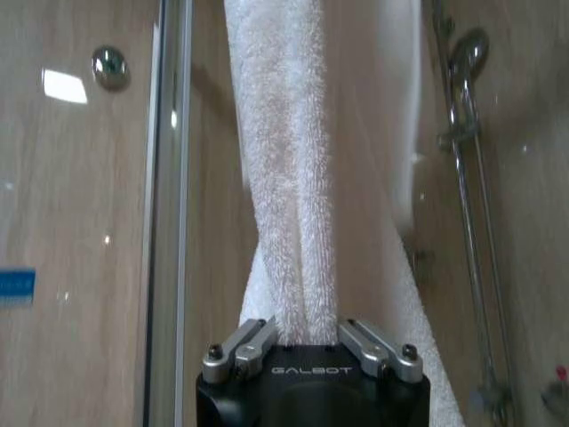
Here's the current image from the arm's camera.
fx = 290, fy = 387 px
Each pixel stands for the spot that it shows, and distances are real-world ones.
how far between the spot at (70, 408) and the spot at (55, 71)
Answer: That's roughly 0.648 metres.
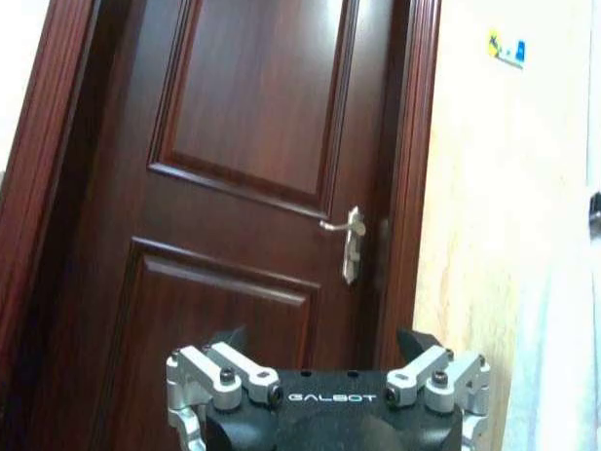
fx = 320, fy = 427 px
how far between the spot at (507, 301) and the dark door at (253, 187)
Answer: That's roughly 0.665 metres.
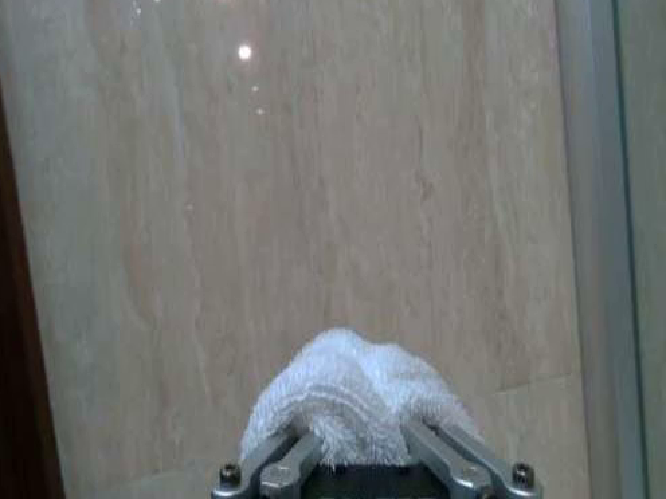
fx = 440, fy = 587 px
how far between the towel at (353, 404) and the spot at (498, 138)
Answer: That's roughly 0.320 metres.
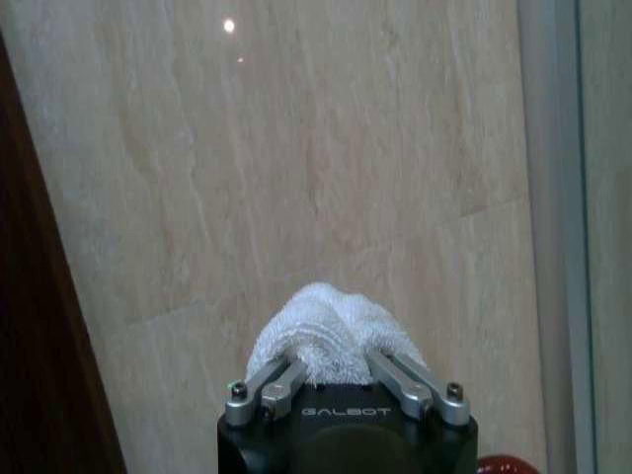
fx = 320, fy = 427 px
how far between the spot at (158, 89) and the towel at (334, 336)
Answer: That's roughly 0.260 metres.
